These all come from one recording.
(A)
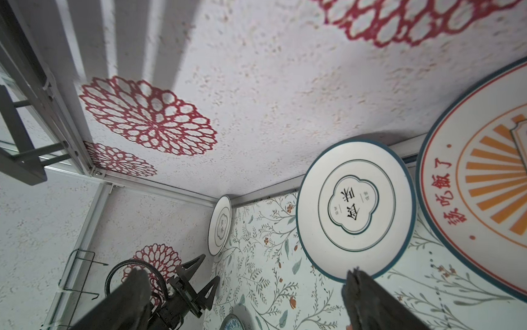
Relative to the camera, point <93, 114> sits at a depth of 0.324 m.
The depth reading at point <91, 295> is 0.504 m.
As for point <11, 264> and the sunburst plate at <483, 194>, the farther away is point <11, 264>.
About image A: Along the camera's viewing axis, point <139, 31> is 0.187 m out.
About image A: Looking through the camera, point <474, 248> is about 0.178 m away.
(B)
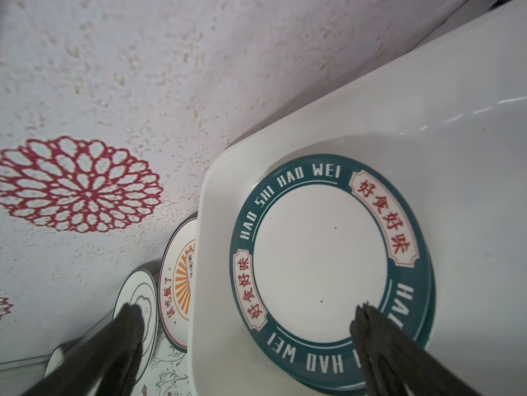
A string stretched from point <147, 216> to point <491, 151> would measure 0.389 m.
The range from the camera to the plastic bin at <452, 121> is 0.187 m.
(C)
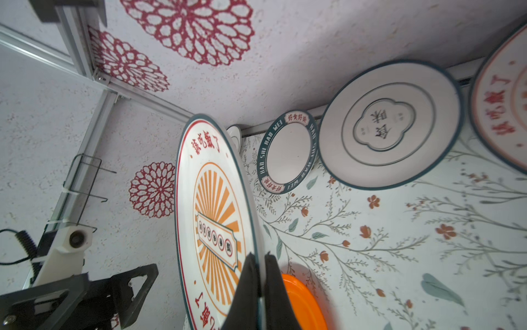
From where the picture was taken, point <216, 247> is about 0.159 m away.
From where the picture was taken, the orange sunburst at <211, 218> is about 0.167 m away.
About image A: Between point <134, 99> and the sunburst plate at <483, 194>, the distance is 0.398 m.
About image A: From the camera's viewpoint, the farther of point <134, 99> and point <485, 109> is point <134, 99>.
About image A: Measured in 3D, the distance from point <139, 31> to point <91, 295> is 0.631 m.
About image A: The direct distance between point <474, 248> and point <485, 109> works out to 0.116 m.
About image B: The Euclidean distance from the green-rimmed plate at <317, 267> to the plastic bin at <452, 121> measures 0.161 m.
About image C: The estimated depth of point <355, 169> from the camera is 0.277 m.
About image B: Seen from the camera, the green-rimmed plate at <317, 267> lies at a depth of 0.213 m.
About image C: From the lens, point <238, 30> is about 0.282 m away.
